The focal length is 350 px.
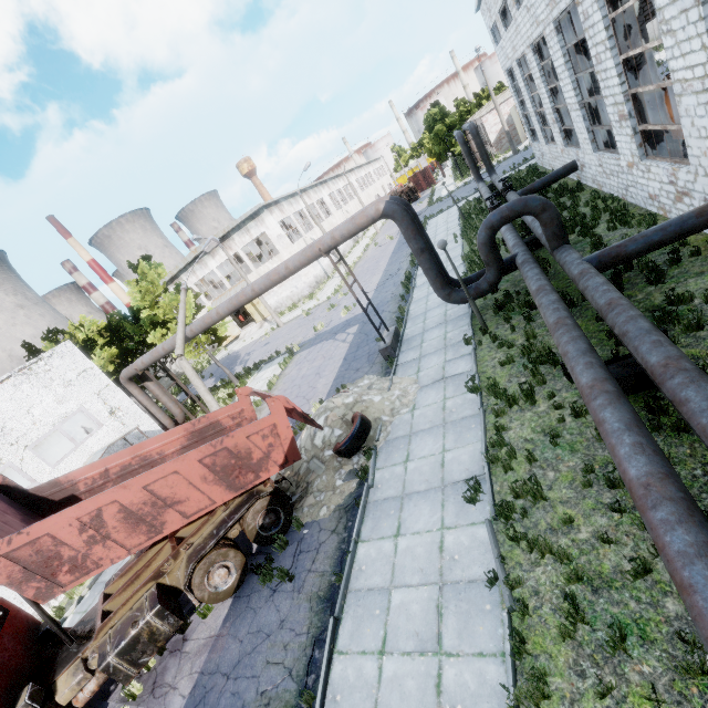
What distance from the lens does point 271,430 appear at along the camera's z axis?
891cm

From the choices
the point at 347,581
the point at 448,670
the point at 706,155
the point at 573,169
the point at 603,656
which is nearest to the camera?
the point at 603,656

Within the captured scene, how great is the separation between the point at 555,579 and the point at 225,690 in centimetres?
644

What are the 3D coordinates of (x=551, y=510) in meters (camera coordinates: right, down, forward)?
(3.36, 2.67, 6.03)

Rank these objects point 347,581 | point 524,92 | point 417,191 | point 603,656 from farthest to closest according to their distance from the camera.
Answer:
point 417,191 → point 524,92 → point 347,581 → point 603,656

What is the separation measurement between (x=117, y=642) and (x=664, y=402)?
11645 millimetres

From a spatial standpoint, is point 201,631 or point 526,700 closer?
point 526,700

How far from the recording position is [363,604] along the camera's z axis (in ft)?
21.6

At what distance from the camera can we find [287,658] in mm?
6551

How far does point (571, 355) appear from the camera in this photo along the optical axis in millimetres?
6895

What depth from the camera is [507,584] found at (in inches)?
210

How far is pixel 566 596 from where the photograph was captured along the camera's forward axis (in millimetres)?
4602

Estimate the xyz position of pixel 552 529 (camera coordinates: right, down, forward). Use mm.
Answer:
(3241, 2862, 5777)

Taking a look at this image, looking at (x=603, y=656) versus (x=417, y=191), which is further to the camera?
(x=417, y=191)

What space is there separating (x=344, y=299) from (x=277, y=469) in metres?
20.4

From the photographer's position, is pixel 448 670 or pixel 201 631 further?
pixel 201 631

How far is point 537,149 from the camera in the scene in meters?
25.7

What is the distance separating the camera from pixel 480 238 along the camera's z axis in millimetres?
11375

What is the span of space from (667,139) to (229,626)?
1869 cm

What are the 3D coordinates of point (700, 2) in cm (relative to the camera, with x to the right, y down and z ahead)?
(641, -649, 654)

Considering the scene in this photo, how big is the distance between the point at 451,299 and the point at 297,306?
26643 millimetres

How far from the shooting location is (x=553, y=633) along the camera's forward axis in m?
4.73

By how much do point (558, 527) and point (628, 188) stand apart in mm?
13583
